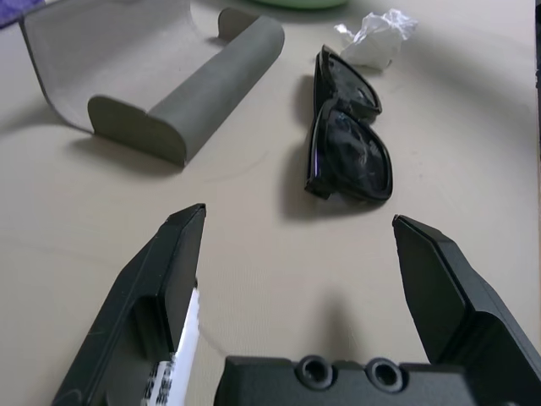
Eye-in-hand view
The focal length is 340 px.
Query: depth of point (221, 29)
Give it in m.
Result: About 0.278 meters from the camera.
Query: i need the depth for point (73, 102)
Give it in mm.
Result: Its depth is about 196 millimeters.
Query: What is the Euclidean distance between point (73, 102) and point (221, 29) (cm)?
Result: 14.1 centimeters or so.
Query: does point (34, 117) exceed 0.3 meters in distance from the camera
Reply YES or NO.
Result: NO.
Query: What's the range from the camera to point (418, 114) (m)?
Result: It's 0.253 meters away.
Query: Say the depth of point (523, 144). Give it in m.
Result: Maybe 0.243 meters.
